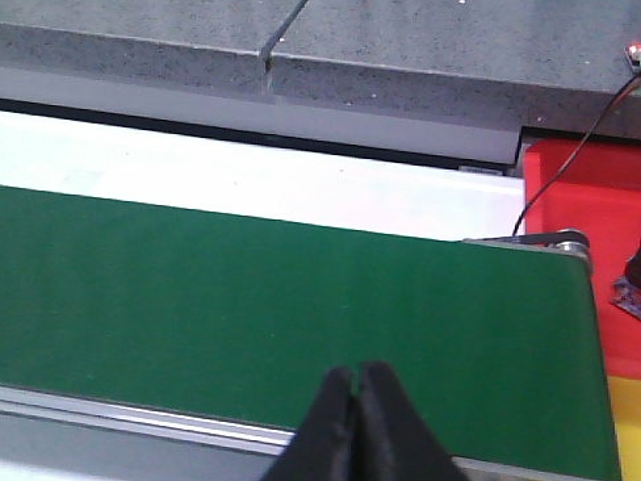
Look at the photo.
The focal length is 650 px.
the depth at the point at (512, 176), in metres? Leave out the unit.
0.579
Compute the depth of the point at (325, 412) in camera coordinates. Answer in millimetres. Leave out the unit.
94
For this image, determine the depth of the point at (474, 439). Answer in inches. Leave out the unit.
11.6
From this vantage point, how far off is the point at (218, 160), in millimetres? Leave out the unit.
602
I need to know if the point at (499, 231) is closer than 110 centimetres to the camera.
Yep
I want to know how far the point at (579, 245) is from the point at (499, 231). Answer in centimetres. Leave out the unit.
12.6
